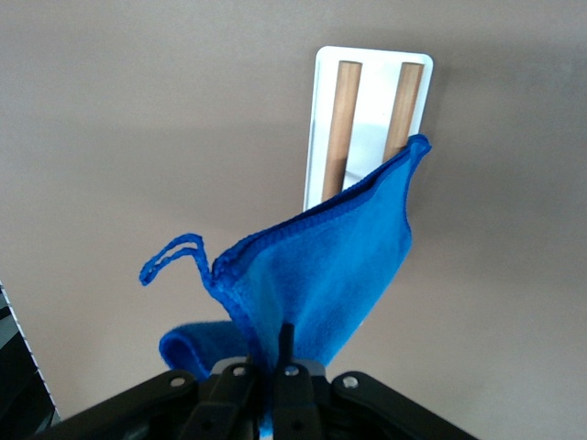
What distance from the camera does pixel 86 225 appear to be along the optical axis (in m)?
0.482

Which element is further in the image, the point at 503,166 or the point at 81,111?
the point at 81,111

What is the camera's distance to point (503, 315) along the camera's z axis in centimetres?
43.5

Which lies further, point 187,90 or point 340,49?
point 187,90

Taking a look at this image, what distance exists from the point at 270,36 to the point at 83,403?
74.7cm

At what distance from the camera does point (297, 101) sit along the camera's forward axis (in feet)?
1.183

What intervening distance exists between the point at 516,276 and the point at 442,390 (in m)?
0.213

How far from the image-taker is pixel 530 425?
0.512 metres

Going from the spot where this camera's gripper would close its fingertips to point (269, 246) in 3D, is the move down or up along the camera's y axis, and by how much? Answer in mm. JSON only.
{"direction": "up", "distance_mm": 53}

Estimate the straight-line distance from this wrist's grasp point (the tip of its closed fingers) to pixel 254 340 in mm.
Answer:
47

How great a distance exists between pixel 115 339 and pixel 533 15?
2.236ft

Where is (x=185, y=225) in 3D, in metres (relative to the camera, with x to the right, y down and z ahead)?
(-0.141, 0.003, 0.454)

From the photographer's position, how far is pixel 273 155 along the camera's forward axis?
0.391 meters

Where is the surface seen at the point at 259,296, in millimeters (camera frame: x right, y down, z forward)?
(-14, 27, 130)

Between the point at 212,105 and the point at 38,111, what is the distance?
0.217 m

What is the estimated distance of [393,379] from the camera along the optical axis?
517 millimetres

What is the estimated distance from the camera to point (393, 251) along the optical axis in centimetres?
22.4

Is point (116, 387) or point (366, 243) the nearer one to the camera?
point (366, 243)

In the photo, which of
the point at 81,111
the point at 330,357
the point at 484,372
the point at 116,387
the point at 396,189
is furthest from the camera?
the point at 116,387

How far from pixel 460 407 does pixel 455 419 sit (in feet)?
0.097

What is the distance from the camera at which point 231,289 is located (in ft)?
0.384

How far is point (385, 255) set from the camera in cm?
21.3

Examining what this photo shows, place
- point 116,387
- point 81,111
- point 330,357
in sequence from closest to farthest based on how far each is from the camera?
point 330,357
point 81,111
point 116,387

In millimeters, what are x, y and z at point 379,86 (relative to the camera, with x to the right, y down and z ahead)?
(79, -131, 337)

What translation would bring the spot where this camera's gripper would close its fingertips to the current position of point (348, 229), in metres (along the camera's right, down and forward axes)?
(0.037, -0.059, 0.017)

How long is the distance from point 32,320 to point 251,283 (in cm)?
65.3

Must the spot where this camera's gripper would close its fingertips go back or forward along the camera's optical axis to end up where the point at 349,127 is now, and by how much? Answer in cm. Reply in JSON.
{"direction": "forward", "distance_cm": 6.9}
